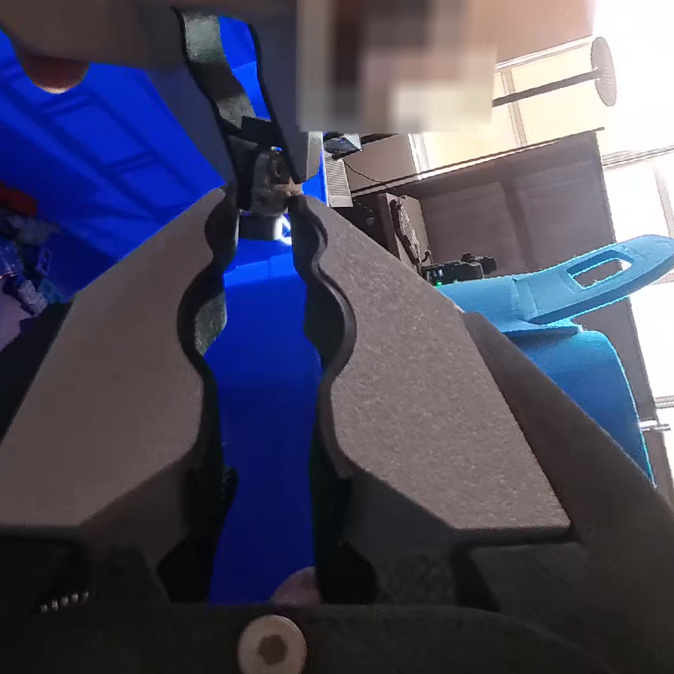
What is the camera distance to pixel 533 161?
345.0cm

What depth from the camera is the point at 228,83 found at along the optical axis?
0.475ft

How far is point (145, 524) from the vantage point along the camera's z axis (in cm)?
6.9

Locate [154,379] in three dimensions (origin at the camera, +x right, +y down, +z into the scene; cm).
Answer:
(-2.6, 0.5, 8.2)

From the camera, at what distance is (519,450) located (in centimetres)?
8.0

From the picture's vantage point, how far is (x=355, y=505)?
2.99 inches

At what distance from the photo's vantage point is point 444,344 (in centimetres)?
9.4

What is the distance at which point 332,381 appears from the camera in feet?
0.282

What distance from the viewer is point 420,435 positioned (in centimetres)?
8.0

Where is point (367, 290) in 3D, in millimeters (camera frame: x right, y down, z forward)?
(5, -9, 102)

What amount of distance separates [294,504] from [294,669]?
28.5cm

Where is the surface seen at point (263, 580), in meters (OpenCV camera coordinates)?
(-0.041, 0.122, 0.323)

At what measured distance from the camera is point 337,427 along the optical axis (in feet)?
0.259
